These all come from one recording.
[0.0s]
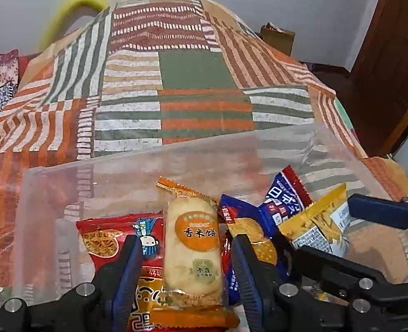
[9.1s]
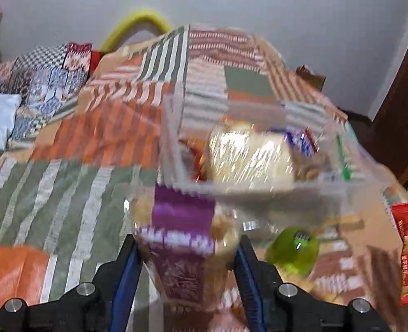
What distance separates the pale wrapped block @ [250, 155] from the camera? 221 millimetres
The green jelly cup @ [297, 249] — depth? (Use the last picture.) 199 millimetres
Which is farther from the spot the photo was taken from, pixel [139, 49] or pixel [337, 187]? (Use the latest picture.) pixel [139, 49]
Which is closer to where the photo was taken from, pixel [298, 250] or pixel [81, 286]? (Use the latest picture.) pixel [81, 286]
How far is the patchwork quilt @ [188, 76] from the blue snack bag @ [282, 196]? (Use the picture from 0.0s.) 246 millimetres
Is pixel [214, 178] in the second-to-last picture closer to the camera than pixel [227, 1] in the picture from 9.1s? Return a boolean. true
